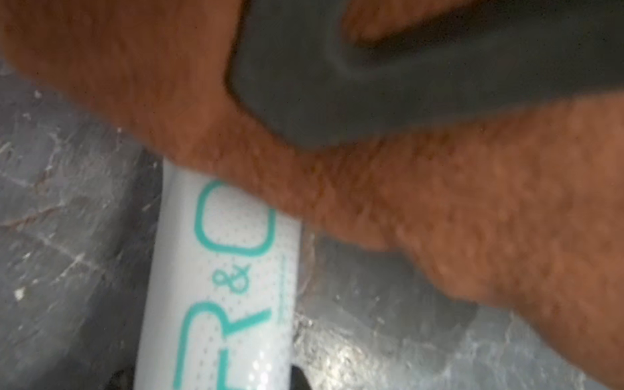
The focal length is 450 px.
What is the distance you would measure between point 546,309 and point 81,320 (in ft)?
0.281

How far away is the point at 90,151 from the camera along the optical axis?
10.1 cm

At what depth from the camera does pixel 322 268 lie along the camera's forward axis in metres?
0.121

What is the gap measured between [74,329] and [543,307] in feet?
0.283

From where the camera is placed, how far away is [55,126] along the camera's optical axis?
0.322 feet

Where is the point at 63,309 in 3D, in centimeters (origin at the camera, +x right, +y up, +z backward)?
(-5.5, -2.4, -9.2)

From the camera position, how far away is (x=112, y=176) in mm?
102

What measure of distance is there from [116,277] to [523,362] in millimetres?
109

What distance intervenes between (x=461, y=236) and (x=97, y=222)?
7.5cm

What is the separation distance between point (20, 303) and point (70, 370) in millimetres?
17

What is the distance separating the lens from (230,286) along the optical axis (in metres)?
0.080

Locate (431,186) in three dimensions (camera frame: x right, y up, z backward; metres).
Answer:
(0.015, 0.001, -0.067)

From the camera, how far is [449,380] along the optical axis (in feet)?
0.427

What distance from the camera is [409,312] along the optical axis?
0.130 metres

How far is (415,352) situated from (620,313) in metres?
0.057

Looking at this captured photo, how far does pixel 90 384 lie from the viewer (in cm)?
9.2

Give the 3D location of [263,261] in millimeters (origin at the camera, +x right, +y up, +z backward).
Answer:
(-10, -11, -84)

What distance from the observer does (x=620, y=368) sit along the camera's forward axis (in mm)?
85
